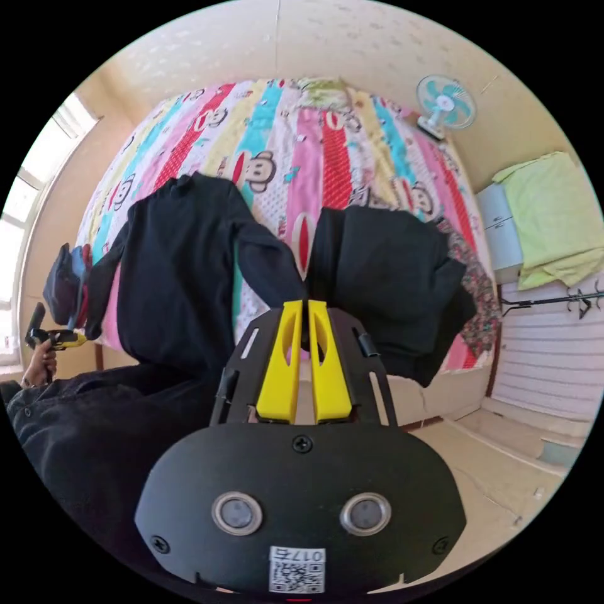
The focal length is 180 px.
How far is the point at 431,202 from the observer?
0.579 m

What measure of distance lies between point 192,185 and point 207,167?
11.2 cm

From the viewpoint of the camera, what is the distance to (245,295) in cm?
48.8

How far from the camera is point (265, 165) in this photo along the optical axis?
511mm

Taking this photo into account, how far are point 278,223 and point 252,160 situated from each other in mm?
302

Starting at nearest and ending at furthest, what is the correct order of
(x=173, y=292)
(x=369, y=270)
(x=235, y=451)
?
(x=235, y=451)
(x=369, y=270)
(x=173, y=292)

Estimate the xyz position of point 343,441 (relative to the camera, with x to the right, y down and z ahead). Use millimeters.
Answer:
(13, 41, 45)

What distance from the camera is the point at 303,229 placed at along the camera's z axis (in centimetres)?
51.7

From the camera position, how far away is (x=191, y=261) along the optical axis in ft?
1.476

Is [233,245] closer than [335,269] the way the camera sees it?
No

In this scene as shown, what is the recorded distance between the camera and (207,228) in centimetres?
46.3

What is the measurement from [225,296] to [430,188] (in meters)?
0.994

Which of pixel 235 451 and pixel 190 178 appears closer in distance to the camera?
pixel 235 451

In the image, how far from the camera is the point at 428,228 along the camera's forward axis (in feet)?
1.029

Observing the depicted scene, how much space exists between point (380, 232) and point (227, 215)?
44.5 cm

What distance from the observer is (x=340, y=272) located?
33.0 cm

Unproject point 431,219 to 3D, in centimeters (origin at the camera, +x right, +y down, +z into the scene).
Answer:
(56.2, -38.2, 57.3)

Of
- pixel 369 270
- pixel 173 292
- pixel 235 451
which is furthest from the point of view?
pixel 173 292

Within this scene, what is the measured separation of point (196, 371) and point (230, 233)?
16.71 inches

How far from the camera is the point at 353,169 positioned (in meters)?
0.534

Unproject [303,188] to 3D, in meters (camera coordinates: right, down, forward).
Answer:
(0.009, -0.410, 0.521)

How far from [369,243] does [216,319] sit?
431 millimetres
